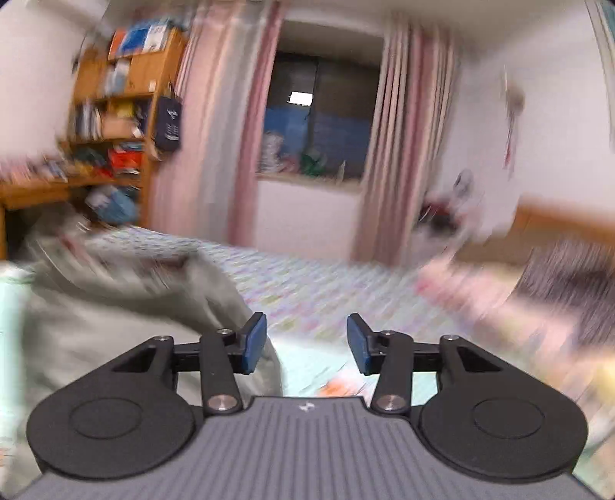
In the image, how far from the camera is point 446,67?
1.863m

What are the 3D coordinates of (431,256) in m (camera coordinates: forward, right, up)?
(1.944, 0.886, -0.042)

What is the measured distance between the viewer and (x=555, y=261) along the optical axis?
0.633 m

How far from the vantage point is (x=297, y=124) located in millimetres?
2734

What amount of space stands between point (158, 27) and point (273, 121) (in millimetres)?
1445

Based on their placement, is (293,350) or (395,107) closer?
(293,350)

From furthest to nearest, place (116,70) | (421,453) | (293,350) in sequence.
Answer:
1. (116,70)
2. (293,350)
3. (421,453)

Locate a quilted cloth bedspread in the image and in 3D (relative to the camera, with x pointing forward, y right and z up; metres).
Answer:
[327, 277], at (1.162, 0.073, -0.108)

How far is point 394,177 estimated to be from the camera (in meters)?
2.072

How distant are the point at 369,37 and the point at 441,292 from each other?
2.202 metres

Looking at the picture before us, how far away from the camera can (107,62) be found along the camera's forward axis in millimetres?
1545

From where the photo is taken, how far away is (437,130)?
198.2 centimetres

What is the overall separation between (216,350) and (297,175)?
2272 mm

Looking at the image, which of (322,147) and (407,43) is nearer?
(407,43)

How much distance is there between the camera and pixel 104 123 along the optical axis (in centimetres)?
164.0

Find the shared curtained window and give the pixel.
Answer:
(323, 115)

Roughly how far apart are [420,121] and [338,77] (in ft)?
3.933

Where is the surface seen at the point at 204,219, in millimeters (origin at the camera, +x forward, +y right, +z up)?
(2066, -792, 239)

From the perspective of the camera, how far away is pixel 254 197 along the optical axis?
214.4cm
